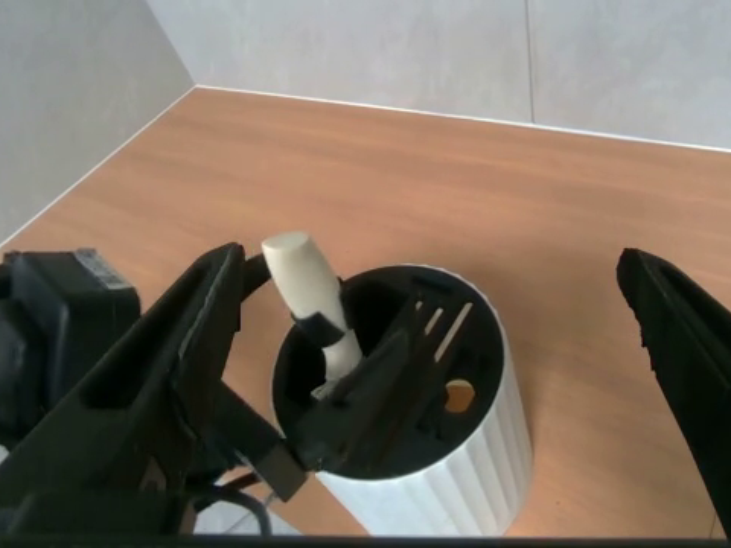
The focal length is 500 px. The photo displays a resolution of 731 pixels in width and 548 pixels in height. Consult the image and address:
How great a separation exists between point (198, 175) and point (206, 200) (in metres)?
0.089

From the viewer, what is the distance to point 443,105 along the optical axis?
0.809 m

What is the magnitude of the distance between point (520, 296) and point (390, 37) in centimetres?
46.0

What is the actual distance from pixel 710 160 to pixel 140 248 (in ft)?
2.787

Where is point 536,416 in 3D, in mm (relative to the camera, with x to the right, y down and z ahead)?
(163, 136, 464)

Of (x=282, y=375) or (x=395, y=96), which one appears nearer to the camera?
(x=282, y=375)

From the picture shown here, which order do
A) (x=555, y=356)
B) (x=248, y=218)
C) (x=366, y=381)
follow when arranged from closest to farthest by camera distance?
(x=366, y=381) → (x=555, y=356) → (x=248, y=218)

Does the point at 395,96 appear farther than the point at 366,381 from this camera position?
Yes

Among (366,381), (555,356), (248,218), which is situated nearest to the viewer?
(366,381)

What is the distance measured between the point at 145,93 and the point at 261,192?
1.447 feet

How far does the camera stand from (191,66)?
112.8 centimetres

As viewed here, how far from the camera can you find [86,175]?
1.038m

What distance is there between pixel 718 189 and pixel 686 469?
354 mm

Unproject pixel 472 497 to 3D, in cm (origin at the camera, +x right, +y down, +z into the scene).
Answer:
(6.6, 13.6, 30.0)

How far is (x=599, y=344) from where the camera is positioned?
19.35 inches

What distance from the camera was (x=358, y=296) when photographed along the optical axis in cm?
34.3

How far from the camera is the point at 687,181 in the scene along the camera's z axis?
591 millimetres

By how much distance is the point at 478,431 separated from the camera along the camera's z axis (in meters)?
0.260

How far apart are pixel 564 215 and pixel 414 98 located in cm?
34.8

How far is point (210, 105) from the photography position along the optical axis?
1.119 metres

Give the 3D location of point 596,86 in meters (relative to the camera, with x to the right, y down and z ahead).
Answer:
(0.305, -0.249, 0.636)

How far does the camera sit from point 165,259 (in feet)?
2.638
